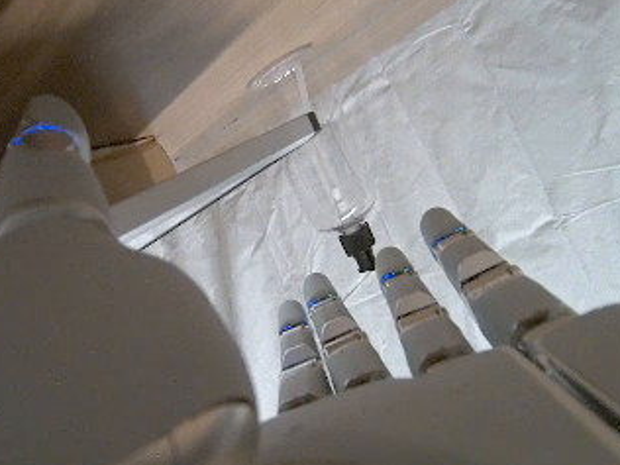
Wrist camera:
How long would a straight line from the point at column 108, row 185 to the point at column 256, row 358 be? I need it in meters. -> My estimate is 0.760 m.
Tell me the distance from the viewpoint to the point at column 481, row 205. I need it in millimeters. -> The point at column 481, row 205 sits about 718 mm away.
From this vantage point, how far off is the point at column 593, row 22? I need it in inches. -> That's 23.9 in.
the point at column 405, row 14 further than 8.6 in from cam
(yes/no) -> yes
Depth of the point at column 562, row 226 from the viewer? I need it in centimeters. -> I'd estimate 68.3 cm.
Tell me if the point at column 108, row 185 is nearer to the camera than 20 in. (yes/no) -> yes
